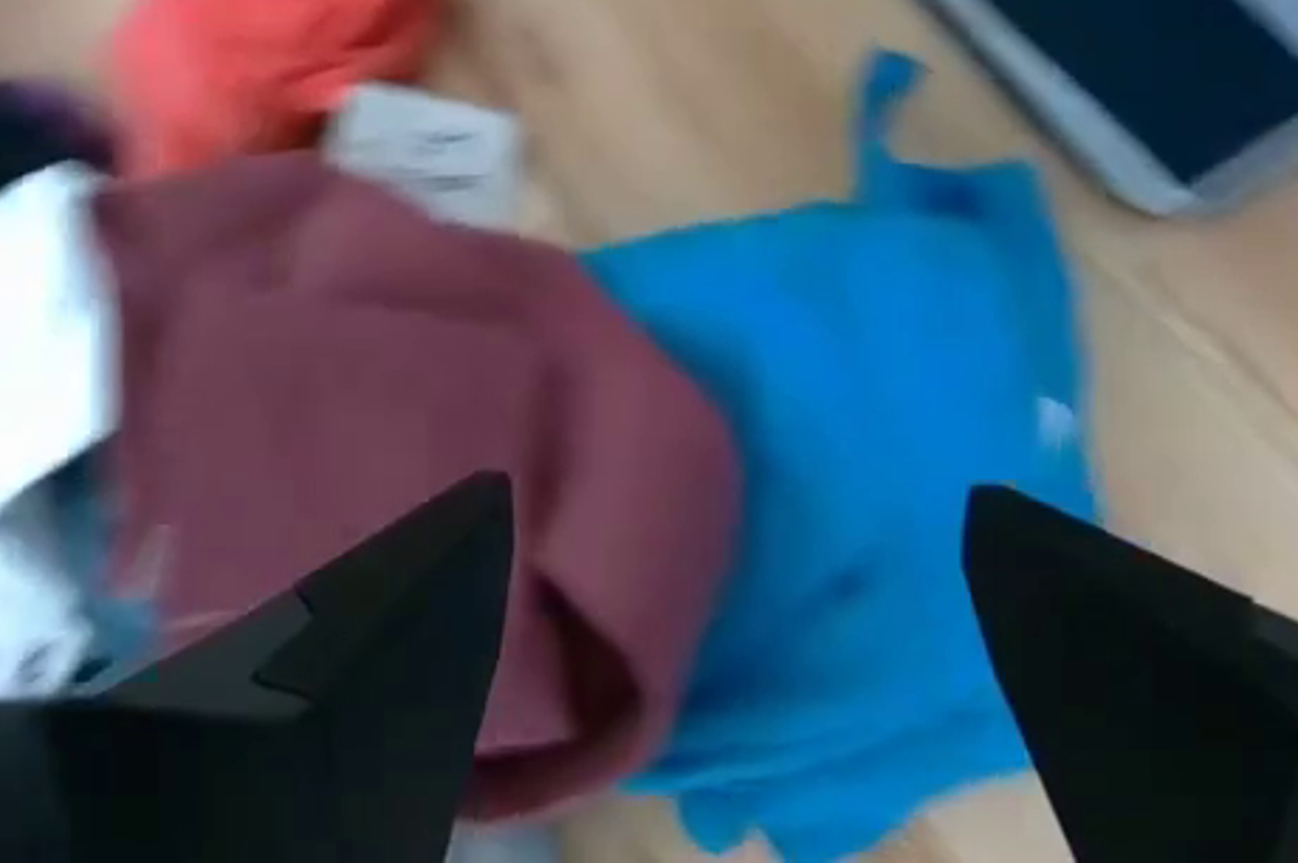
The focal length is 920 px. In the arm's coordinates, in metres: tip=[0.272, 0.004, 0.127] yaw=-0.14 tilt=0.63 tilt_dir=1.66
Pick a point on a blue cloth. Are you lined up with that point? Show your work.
Blue cloth: pixel (864, 317)
Going straight down, the gripper lands at: (776, 551)
Offset right in the picture ~ 0.020 m
Offset up in the picture ~ 0.048 m
Picture right, in the arm's axes = (cos(yaw), sin(yaw)) = (cos(-0.14), sin(-0.14)) = (0.990, -0.140)
Picture up, in the arm's axes = (-sin(yaw), cos(yaw)) = (0.140, 0.990)
Move = offset right * picture right + offset up * picture up = 0.020 * (0.990, -0.140) + 0.048 * (0.140, 0.990) = (0.027, 0.045) m
New position = tip + move = (0.272, 0.004) + (0.027, 0.045) = (0.299, 0.049) m
Distance to move = sqrt(0.027**2 + 0.045**2) = 0.052 m
Lined up (within 0.02 m)? 0.052 >= 0.02, so no
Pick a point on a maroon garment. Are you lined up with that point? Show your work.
Maroon garment: pixel (376, 353)
Going straight down, the gripper lands at: (776, 551)
Offset right in the picture ~ -0.077 m
Offset up in the picture ~ 0.038 m
Picture right, in the arm's axes = (cos(yaw), sin(yaw)) = (cos(-0.14), sin(-0.14)) = (0.990, -0.140)
Picture up, in the arm's axes = (-sin(yaw), cos(yaw)) = (0.140, 0.990)
Move = offset right * picture right + offset up * picture up = -0.077 * (0.990, -0.140) + 0.038 * (0.140, 0.990) = (-0.071, 0.048) m
New position = tip + move = (0.272, 0.004) + (-0.071, 0.048) = (0.201, 0.052) m
Distance to move = sqrt((-0.071)**2 + 0.048**2) = 0.086 m
Lined up (within 0.02 m)? 0.086 >= 0.02, so no
